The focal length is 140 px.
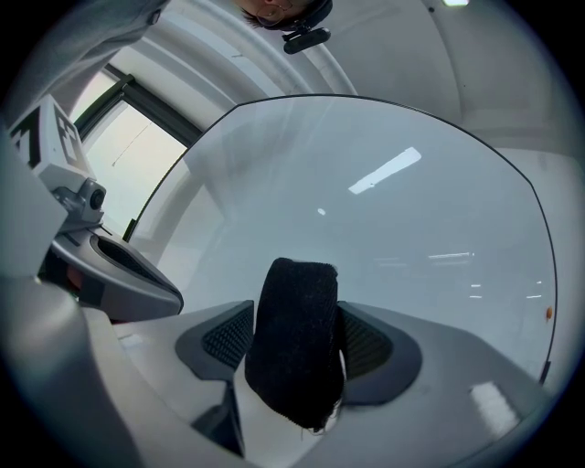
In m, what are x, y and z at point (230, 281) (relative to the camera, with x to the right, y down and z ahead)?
(-0.073, 0.056, 0.148)

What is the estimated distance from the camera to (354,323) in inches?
3.01

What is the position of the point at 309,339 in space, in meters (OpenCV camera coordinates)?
(0.011, 0.076, 0.083)

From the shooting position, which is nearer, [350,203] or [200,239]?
[350,203]

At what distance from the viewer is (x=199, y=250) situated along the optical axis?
0.175 metres

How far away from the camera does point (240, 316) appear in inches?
3.47

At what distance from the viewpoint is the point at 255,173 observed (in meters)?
0.212

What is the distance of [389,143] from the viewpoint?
19.0cm

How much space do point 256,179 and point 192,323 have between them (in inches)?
7.81

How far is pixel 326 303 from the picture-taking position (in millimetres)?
95

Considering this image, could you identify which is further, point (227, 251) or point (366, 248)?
point (227, 251)

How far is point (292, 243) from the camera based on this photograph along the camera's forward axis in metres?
0.152

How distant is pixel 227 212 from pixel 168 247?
13.4cm

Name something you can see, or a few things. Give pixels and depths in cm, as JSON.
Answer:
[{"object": "glossy white whiteboard", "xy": [393, 228], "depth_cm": 13.6}, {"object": "eraser", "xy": [294, 338], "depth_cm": 8.5}]

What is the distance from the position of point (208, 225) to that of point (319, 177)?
17.6 centimetres

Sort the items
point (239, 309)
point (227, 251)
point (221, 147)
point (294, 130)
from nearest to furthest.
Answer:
point (239, 309)
point (227, 251)
point (294, 130)
point (221, 147)

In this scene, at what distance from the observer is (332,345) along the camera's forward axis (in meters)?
0.082

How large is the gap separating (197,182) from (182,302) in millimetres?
245
